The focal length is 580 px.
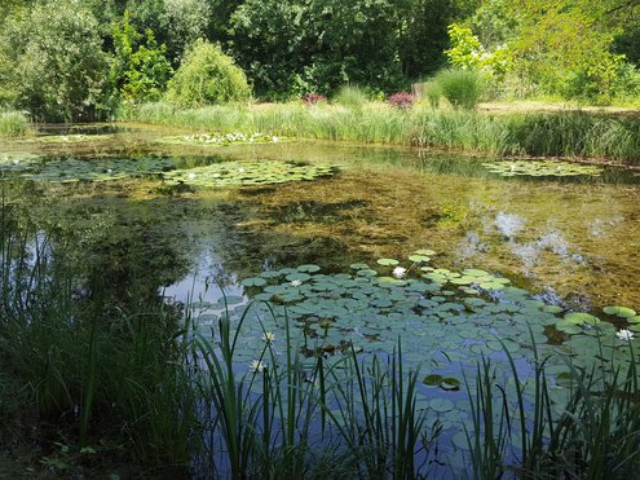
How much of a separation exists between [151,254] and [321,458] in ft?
10.2

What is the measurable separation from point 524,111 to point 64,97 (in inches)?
536

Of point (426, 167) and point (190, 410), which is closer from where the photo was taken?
point (190, 410)

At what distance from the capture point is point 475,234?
5.15m

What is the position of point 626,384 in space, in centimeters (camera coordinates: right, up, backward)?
(89, -42, -176)

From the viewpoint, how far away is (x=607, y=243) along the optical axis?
4863 millimetres

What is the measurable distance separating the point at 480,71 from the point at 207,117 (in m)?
7.74

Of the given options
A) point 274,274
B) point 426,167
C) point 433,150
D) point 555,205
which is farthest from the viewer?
point 433,150

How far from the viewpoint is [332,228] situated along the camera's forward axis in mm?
5423

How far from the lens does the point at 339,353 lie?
9.51ft

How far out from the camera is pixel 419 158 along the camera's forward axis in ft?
31.3

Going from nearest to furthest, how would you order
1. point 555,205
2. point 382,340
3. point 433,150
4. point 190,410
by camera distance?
point 190,410, point 382,340, point 555,205, point 433,150

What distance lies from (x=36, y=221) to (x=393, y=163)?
5303mm

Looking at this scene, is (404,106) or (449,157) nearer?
(449,157)

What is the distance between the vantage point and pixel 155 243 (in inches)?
195

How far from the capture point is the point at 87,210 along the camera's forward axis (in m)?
6.19

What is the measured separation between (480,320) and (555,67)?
839cm

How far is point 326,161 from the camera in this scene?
948cm

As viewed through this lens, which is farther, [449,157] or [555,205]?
[449,157]

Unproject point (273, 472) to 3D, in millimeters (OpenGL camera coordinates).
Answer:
(-142, -706, -1764)

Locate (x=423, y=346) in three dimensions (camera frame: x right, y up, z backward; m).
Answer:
(0.52, -0.53, -2.97)

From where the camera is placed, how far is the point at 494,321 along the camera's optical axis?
10.8 feet

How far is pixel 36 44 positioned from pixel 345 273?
55.3 ft
